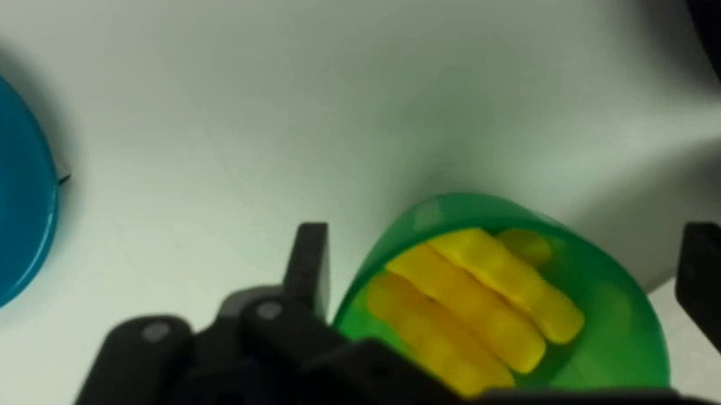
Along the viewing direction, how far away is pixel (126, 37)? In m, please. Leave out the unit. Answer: 0.209
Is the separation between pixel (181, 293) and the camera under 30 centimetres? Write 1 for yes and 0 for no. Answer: 1
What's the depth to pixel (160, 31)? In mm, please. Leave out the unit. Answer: 208
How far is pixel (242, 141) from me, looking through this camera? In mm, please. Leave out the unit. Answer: 215
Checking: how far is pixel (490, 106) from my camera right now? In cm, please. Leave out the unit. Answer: 20.8
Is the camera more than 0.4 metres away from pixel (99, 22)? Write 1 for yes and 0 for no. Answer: 0
